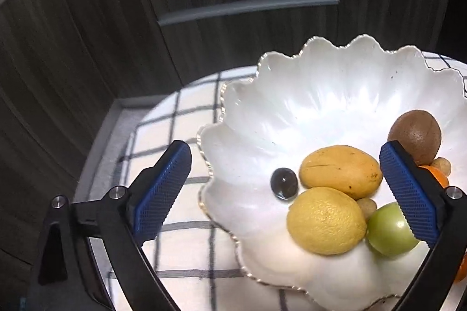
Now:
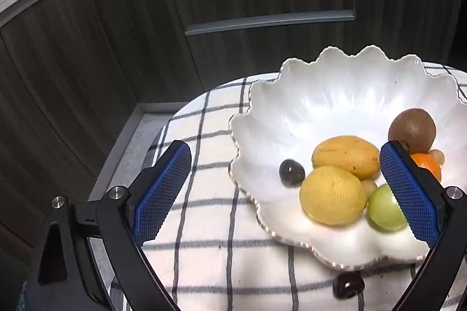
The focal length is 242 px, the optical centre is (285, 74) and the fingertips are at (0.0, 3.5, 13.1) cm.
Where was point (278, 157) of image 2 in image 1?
[260, 172]
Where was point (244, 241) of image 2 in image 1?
[227, 271]
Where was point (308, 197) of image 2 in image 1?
[297, 230]
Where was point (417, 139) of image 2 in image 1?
[422, 150]
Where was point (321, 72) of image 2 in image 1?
[306, 67]
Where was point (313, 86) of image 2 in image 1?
[297, 84]
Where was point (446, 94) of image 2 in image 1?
[451, 92]
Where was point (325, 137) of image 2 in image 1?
[314, 148]
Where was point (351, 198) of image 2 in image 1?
[349, 229]
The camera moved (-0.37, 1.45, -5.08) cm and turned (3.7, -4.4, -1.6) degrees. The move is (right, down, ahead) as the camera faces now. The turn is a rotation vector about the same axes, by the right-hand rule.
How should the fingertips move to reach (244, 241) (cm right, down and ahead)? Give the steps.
In image 1: (227, 271)
Lens distortion: too large to triangulate
Depth: about 20.1 cm
Right of the camera: about -4.2 cm
Down from the camera: about 17.0 cm
From the fingertips = (right, down, depth) - fingertips = (-4.2, 17.0, 20.1) - (0.0, 3.5, 13.1) = (-4.2, 13.5, 7.0) cm
Would the fingertips close on that exact spot? no
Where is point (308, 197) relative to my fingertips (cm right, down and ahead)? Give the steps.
In image 1: (297, 230)
Lens distortion: too large to triangulate
Depth: about 19.2 cm
Right of the camera: about 2.0 cm
Down from the camera: about 10.8 cm
From the fingertips = (right, down, depth) - fingertips = (2.0, 10.8, 19.2) - (0.0, 3.5, 13.1) = (2.0, 7.3, 6.1) cm
Would the fingertips close on that exact spot? no
